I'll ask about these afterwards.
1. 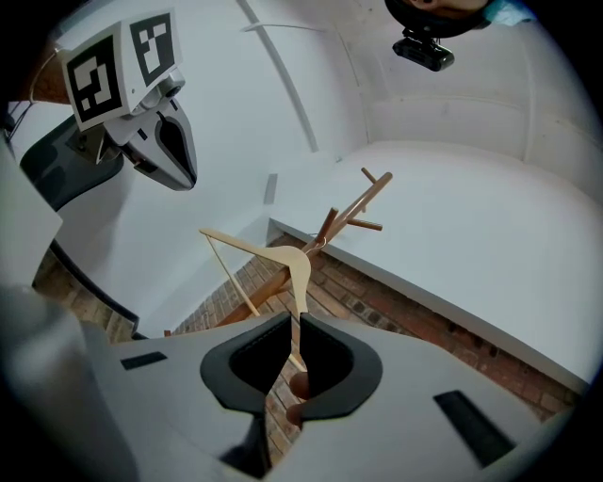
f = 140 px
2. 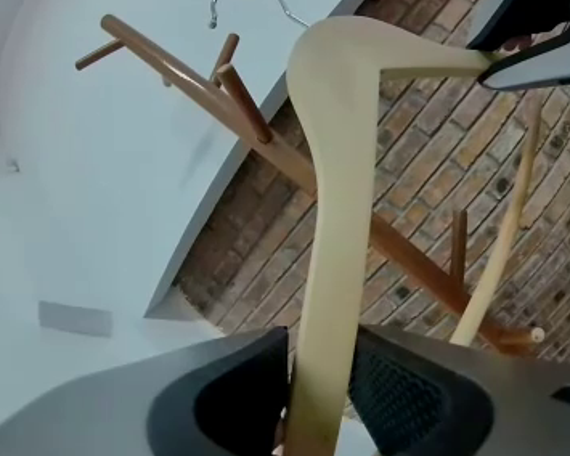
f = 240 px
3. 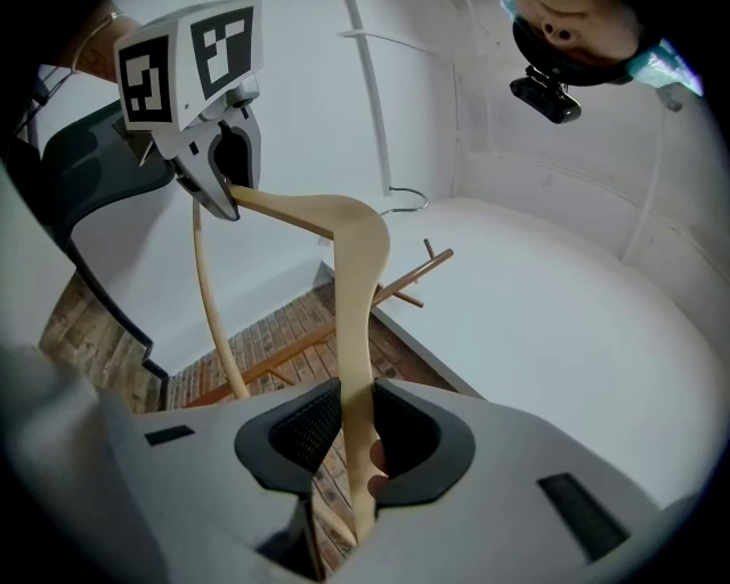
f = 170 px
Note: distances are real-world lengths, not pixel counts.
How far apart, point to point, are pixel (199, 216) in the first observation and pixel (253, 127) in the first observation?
69 centimetres
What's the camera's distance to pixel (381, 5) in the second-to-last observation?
41 centimetres
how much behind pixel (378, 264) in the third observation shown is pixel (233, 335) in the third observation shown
76 centimetres
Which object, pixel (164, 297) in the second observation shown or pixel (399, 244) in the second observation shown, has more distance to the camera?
Pixel (164, 297) in the second observation shown
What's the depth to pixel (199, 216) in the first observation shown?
76 centimetres
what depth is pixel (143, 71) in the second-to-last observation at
47 centimetres
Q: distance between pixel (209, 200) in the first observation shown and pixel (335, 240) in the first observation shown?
79 centimetres
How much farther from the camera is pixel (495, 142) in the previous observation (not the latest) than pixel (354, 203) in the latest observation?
28 centimetres
